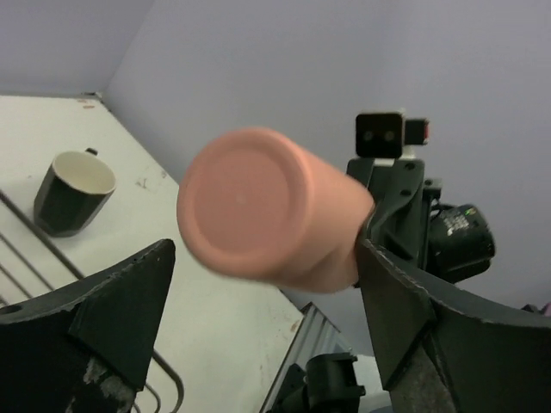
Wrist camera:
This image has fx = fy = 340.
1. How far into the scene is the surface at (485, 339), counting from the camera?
5.6 cm
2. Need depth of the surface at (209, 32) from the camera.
73.0 cm
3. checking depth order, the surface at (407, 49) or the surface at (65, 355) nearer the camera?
the surface at (65, 355)
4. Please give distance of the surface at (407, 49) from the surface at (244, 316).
58.9 cm
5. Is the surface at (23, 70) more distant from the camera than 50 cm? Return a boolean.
true
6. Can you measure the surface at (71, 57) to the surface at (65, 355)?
80.4 cm
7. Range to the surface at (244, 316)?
63.3 cm
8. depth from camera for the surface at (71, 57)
68.9 cm
